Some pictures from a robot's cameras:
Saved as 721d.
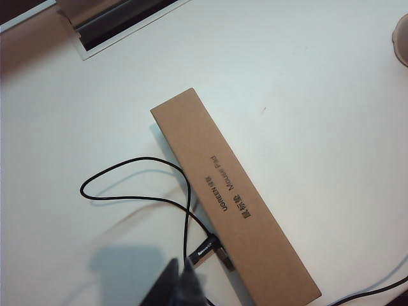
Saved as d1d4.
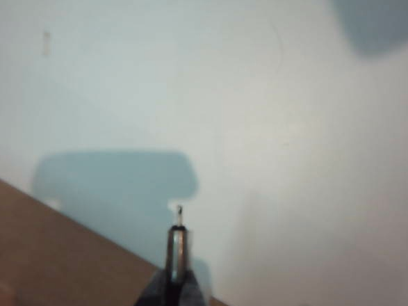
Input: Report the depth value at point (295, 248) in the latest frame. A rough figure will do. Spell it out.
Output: One hundred sixty-eight millimetres
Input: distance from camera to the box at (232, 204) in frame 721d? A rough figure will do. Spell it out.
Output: Three hundred thirty-seven millimetres
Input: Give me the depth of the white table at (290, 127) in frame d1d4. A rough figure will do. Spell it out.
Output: One hundred sixty-nine millimetres
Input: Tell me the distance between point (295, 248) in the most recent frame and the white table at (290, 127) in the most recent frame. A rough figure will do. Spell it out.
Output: Sixty-five millimetres
